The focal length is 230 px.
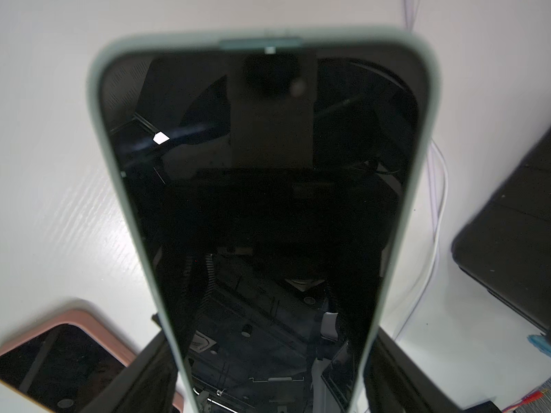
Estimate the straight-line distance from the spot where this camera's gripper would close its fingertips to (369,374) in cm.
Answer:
3.9

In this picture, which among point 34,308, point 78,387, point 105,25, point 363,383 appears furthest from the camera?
point 78,387

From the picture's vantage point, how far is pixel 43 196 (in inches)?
5.44

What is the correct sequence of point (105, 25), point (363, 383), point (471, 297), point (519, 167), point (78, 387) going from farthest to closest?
point (471, 297) > point (519, 167) > point (78, 387) > point (105, 25) > point (363, 383)

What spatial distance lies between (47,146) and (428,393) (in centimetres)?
20.0

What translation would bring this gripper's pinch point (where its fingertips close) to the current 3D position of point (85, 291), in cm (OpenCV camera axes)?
(-13.6, 0.8, 6.9)

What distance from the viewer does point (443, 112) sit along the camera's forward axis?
18.1cm

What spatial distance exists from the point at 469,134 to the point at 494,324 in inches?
10.45

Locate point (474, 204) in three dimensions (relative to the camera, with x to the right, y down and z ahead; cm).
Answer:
(19.3, -0.2, 22.8)

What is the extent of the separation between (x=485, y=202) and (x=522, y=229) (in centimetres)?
3.9

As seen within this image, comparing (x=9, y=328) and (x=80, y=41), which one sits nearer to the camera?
(x=80, y=41)

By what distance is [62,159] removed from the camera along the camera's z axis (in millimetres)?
133

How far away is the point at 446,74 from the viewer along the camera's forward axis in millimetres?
170

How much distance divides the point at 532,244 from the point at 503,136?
8.9 centimetres

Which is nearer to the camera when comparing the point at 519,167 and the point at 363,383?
the point at 363,383

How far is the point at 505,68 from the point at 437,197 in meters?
0.10

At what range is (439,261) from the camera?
0.24m

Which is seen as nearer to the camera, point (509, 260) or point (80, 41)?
point (80, 41)

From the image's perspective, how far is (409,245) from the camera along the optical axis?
0.728ft

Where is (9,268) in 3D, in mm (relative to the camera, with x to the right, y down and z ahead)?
(-175, 38, 149)

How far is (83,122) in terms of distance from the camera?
0.13 meters

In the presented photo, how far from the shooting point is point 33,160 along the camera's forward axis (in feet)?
0.43

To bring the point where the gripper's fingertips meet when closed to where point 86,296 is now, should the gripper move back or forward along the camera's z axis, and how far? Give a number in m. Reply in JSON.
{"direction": "forward", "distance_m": 0.071}

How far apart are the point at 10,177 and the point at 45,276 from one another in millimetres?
65

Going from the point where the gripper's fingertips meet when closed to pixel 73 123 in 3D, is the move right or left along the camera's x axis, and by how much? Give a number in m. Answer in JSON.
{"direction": "left", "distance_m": 0.113}

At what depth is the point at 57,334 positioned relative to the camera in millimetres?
167

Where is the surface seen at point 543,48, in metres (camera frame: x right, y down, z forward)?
(0.213, -0.117, 0.185)
